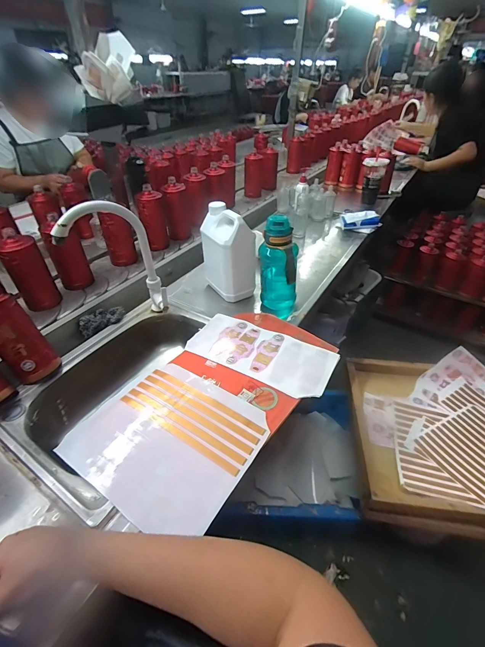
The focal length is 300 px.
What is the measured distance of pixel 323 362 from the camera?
65.4 centimetres

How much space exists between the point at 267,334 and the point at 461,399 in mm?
595

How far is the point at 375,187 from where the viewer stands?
147.3cm

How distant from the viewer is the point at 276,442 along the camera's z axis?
101.1 centimetres

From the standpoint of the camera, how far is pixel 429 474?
674 millimetres

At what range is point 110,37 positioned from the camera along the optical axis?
3.069ft

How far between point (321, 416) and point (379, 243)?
184.4 cm

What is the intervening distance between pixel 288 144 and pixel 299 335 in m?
1.736

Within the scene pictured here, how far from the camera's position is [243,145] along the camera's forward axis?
2.324m

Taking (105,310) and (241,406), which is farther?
(105,310)

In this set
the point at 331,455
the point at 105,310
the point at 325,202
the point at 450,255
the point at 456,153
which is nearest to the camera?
the point at 105,310

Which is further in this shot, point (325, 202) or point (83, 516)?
point (325, 202)

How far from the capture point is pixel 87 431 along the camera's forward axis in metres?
0.535

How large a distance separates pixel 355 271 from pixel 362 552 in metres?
0.995

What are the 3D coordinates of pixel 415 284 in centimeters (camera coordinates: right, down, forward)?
(94.9, -21.4, 166.2)

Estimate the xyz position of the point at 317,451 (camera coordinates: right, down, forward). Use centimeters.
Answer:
(24.3, 41.6, 99.1)

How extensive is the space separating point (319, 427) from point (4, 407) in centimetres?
89.0

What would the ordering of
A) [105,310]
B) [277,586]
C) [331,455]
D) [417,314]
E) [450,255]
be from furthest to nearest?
[417,314] > [450,255] > [331,455] > [105,310] > [277,586]

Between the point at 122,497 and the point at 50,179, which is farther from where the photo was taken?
the point at 50,179

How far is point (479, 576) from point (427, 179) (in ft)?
7.667

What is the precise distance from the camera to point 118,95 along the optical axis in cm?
92.2

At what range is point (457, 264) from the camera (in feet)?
4.886

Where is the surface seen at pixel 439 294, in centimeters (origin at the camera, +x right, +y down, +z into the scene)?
(104.7, -15.5, 161.1)
